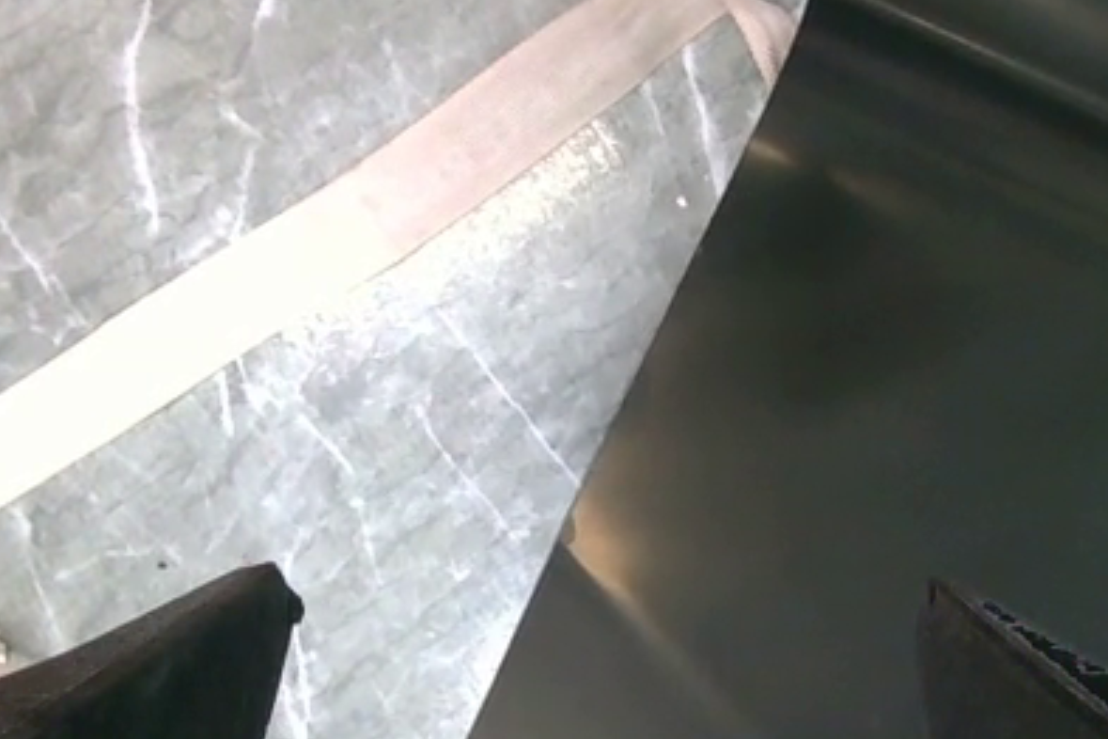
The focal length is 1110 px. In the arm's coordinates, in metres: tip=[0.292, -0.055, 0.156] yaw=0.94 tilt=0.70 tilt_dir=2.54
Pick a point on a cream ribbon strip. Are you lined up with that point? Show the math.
Cream ribbon strip: at (401, 196)
Going straight down, the gripper lands at: (634, 438)
Gap right in the picture ≈ -0.060 m
Gap up in the picture ≈ 0.062 m
Picture right, in the arm's axes = (cos(yaw), sin(yaw)) = (cos(0.94), sin(0.94)) = (0.590, 0.808)
Picture up, in the arm's axes = (-sin(yaw), cos(yaw)) = (-0.808, 0.590)
Move = gap right · picture right + gap up · picture up = -0.060 · (0.590, 0.808) + 0.062 · (-0.808, 0.590) = (-0.085, -0.012) m
Target = tip + move = (0.292, -0.055) + (-0.085, -0.012) = (0.207, -0.067) m
Distance to move = √((-0.085)² + (-0.012)²) = 0.086 m
Lined up (within 0.02 m)? 0.086 ≥ 0.02, so no
